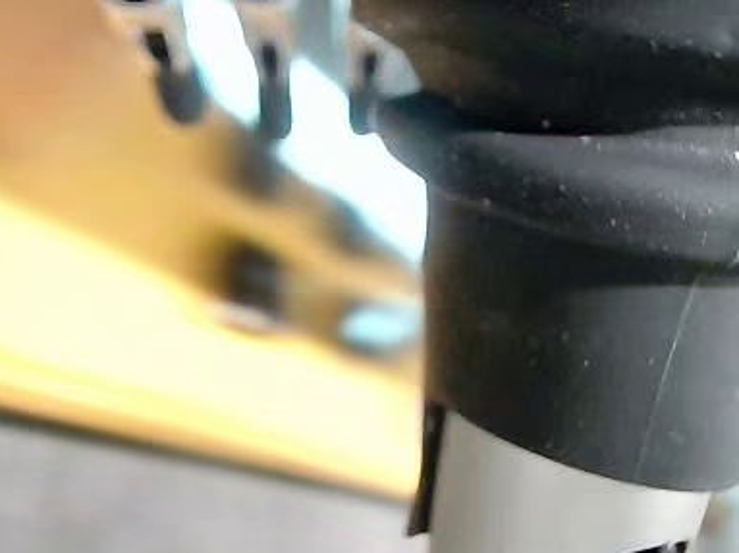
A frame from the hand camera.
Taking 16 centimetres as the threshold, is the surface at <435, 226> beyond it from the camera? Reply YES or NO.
NO
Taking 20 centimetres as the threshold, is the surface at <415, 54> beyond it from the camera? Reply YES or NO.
NO
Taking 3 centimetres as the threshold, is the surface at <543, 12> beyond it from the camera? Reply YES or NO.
YES
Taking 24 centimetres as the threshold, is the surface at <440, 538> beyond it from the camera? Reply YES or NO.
NO
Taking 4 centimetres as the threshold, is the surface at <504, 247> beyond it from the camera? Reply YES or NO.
YES
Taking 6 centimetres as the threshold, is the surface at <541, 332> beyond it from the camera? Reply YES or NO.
YES
